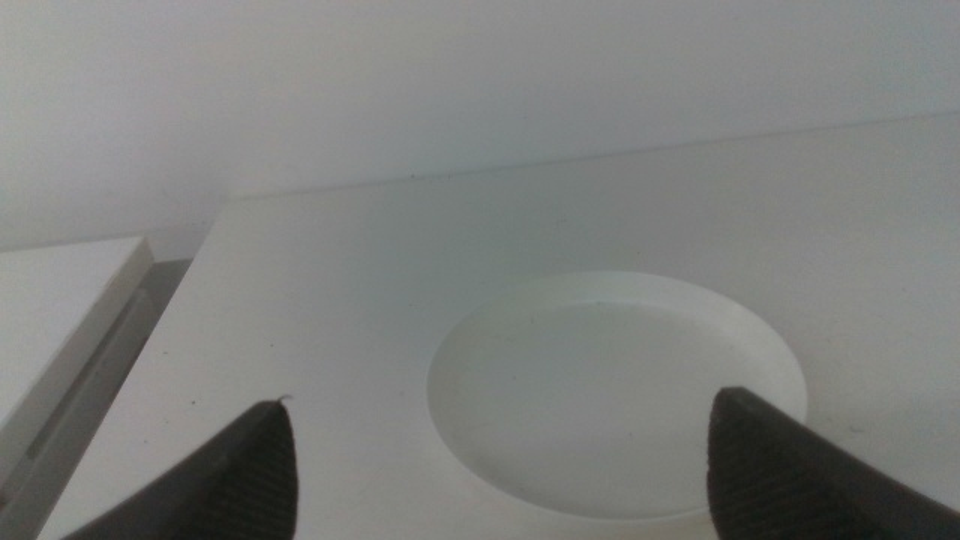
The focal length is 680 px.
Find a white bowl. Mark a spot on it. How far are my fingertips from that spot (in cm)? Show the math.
Where the fingertips would meet: at (508, 436), depth ≈ 11.9 cm
White bowl: at (615, 393), depth ≈ 34.6 cm
Forward = object depth - fingertip depth = 34.6 - 11.9 = 22.7 cm
Right of the fingertips ≈ 6.2 cm
Down from the fingertips ≈ 3.3 cm
Straight-line distance = √(forward² + right² + down²) = √(22.7² + 6.2² + 3.3²) = 23.8 cm
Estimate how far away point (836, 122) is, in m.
0.621
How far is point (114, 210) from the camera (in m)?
0.613
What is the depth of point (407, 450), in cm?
33.0
